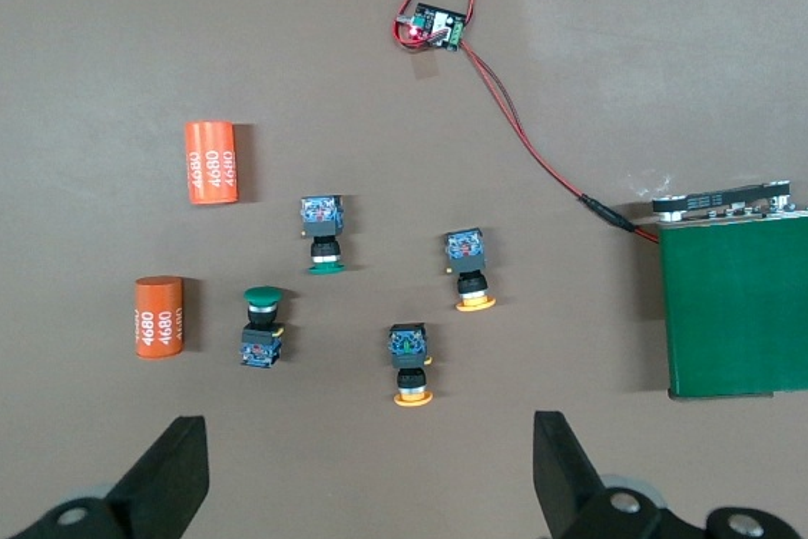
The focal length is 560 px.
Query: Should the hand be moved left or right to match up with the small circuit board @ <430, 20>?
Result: right
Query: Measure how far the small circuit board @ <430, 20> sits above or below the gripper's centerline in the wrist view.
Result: 21.6 centimeters up
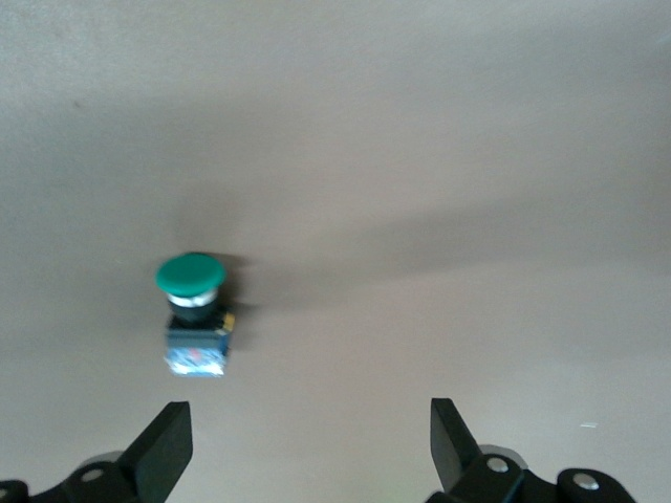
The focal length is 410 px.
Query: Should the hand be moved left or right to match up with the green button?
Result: left
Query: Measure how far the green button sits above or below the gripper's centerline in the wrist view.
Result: 4.4 centimeters up
